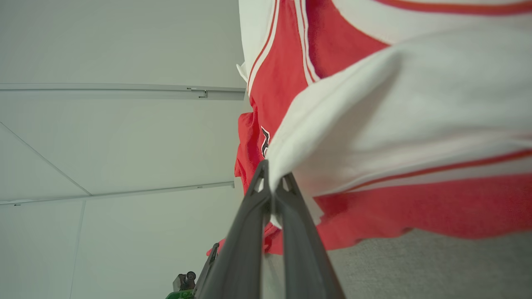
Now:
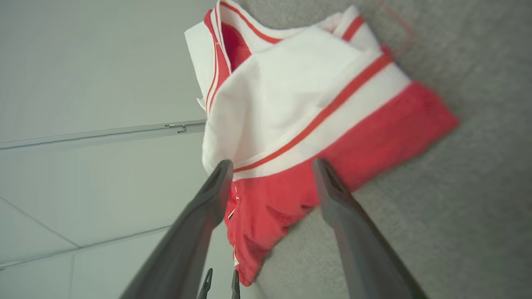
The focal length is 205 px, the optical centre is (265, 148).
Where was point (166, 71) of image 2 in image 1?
[194, 29]
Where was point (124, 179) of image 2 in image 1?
[140, 137]
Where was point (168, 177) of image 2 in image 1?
[182, 140]
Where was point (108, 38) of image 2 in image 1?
out of view
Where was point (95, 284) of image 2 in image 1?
[102, 231]
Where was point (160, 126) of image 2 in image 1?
[181, 88]
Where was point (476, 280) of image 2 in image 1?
out of view
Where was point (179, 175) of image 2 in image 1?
[193, 141]
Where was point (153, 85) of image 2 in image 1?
[179, 42]
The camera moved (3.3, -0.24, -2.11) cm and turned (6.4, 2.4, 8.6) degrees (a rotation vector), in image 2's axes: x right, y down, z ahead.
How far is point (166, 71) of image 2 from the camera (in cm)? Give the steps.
Same point in image 1: (194, 29)
Lens distortion: small
Without the rotation = (194, 29) rotated by (-6.4, -2.4, -8.6) degrees = (174, 68)
Parallax in x = 174 − 166 = 8 px, too small to triangulate
Depth ≈ 62.4 cm
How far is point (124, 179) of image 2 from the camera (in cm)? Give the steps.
Same point in image 1: (140, 137)
Lens distortion: small
Without the rotation = (140, 137) rotated by (-6.4, -2.4, -8.6) degrees = (129, 180)
Parallax in x = 129 − 124 = 5 px, too small to triangulate
Depth ≈ 87.2 cm
